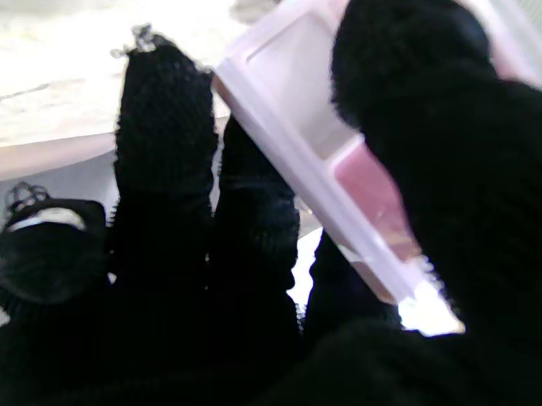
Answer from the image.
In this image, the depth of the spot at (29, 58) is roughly 0.164 m.
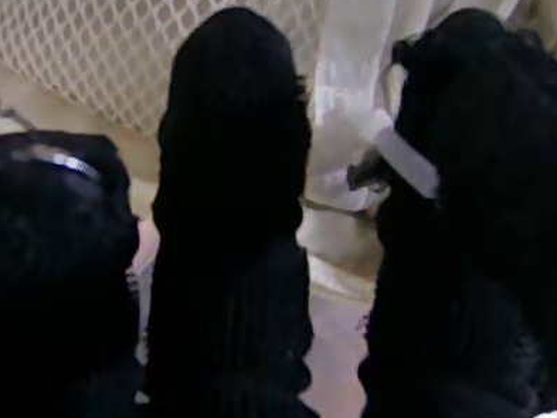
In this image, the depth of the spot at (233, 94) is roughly 0.106 m.
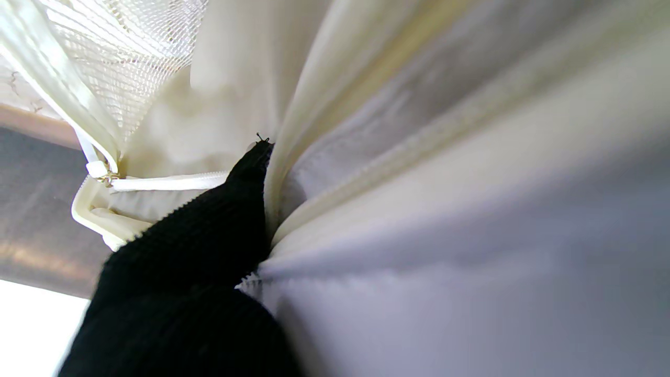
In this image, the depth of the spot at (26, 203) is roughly 0.359 m.
